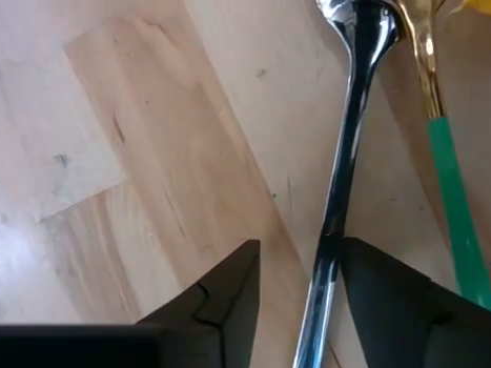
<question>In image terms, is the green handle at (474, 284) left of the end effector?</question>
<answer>no</answer>
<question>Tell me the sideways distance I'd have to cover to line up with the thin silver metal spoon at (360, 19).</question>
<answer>right 0.013 meters</answer>
